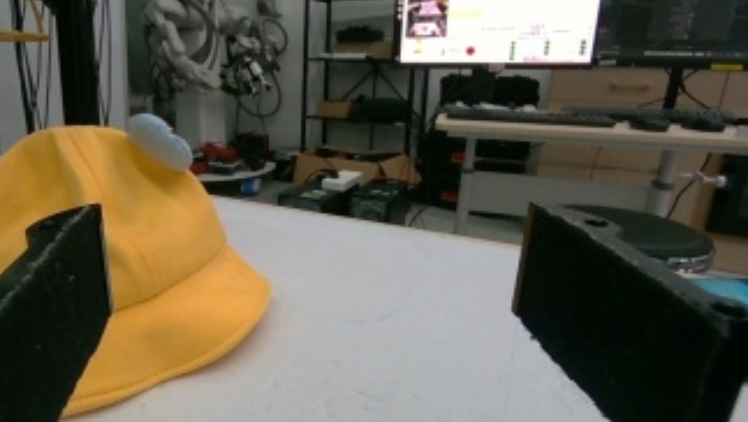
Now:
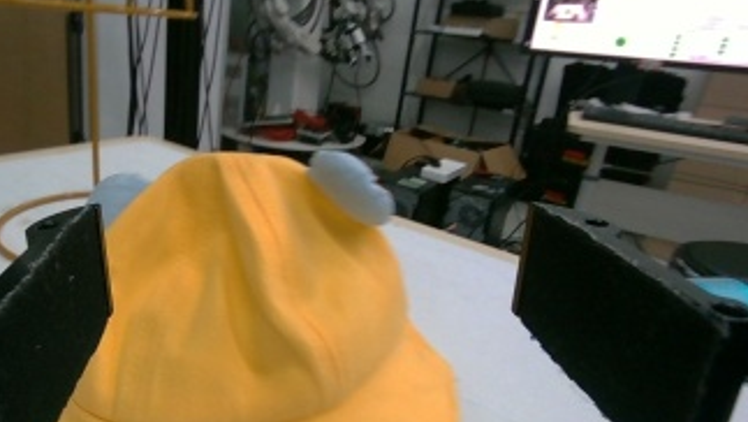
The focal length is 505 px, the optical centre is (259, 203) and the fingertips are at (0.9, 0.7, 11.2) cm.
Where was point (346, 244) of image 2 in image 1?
[164, 188]
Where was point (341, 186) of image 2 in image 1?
[146, 138]
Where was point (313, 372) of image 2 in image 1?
[129, 270]
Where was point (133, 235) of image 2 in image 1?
out of view
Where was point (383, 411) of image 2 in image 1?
[196, 302]
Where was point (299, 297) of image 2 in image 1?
[118, 221]
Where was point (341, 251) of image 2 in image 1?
[160, 193]
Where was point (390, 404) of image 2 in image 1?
[203, 298]
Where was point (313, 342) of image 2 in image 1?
[127, 248]
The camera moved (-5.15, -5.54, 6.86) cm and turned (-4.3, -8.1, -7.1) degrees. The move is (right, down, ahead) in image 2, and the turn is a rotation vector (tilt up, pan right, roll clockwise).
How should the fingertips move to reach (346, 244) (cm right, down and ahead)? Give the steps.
Same point in image 1: (164, 188)
Lens distortion: small
Without the rotation = (164, 188) rotated by (4.3, 8.1, 7.1) degrees = (241, 143)
Parallax in x = 241 - 346 = -105 px
Pixels from centre = 241 - 259 = -18 px
Depth = (focal length · move right - pixels from centre · move ahead) / parallax = (505 · (-5.15) - (-18) · 6.86) / (-105) = (-2600.75 - (-123.48)) / (-105) = -2477.27 / (-105) = 23.6 cm
Right of the camera = (x - centre x) · depth / focal length = (346 - 259) · 23.6 / 505 = 4.1 cm
Down from the camera = (y - centre y) · depth / focal length = (244 - 203) · 23.6 / 505 = 1.9 cm
Offset = (right, down, depth) - fingertips = (4.1, 1.9, 23.6) - (0.9, 0.7, 11.2) = (3.2, 1.2, 12.4) cm
If I closed now, would that point be between the fingertips? no
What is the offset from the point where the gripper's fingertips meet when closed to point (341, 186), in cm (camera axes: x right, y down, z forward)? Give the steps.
Same point in image 1: (146, 138)
Lens distortion: small
Without the rotation = (146, 138) rotated by (4.3, 8.1, 7.1) degrees = (229, 92)
Parallax in x = 229 - 341 = -112 px
Pixels from centre = 229 - 259 = -30 px
Depth = (focal length · move right - pixels from centre · move ahead) / parallax = (505 · (-5.15) - (-30) · 6.86) / (-112) = (-2600.75 - (-205.8)) / (-112) = -2394.95 / (-112) = 21.4 cm
Right of the camera = (x - centre x) · depth / focal length = (341 - 259) · 21.4 / 505 = 3.5 cm
Down from the camera = (y - centre y) · depth / focal length = (186 - 203) · 21.4 / 505 = -0.7 cm
Offset = (right, down, depth) - fingertips = (3.5, -0.7, 21.4) - (0.9, 0.7, 11.2) = (2.6, -1.4, 10.2) cm
If I closed now, would that point be between the fingertips? no
